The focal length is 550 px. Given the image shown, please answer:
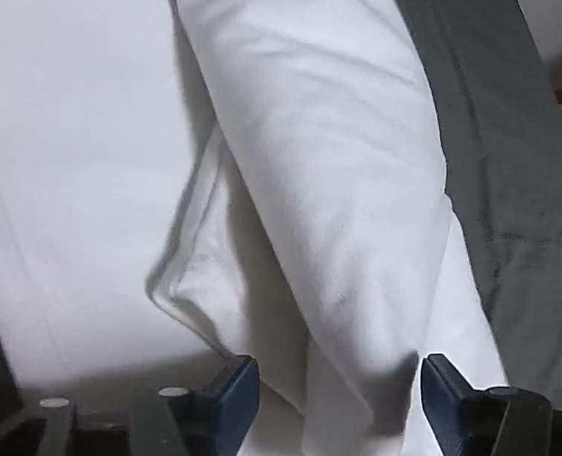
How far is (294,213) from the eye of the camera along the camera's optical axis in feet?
0.494

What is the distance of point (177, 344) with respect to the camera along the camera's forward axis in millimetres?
158

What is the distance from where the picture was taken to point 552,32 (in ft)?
5.362

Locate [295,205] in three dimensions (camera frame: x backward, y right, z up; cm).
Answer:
(-15.1, 0.4, 0.6)

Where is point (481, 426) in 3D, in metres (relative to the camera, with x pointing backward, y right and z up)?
(-0.095, 0.038, -0.038)

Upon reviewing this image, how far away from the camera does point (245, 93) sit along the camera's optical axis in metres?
0.159

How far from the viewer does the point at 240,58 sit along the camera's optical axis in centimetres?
16.0

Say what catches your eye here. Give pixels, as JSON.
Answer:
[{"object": "bed", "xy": [481, 22]}, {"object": "garment", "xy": [274, 59]}]

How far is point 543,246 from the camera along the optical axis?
409mm

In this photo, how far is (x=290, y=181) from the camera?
0.152 m

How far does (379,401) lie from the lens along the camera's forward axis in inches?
5.34
